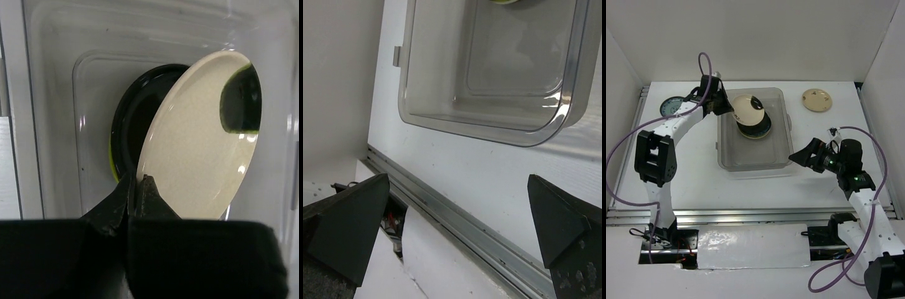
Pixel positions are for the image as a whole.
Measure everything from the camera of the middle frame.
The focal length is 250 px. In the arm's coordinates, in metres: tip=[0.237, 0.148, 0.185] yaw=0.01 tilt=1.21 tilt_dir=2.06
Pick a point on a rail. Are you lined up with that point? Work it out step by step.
Rail: pixel (467, 227)
Spot straight below the gripper: (587, 177)
Gap right in the picture ≈ -0.202 m
Gap up in the picture ≈ -0.083 m
Picture right, in the arm's axes = (cos(yaw), sin(yaw)) = (cos(0.01), sin(0.01)) = (1.000, 0.010)
Picture up, in the arm's axes = (-sin(yaw), cos(yaw)) = (-0.010, 1.000)
Move = gap right × picture right + gap up × picture up = -0.202 × (1.000, 0.010) + (-0.083) × (-0.010, 1.000) = (-0.201, -0.085) m
Goal = tip + move = (0.237, 0.148) + (-0.201, -0.085) = (0.036, 0.063) m
Distance to move = √((-0.201)² + (-0.085)²) = 0.218 m
Lined up (within 0.02 m)? 0.218 ≥ 0.02, so no
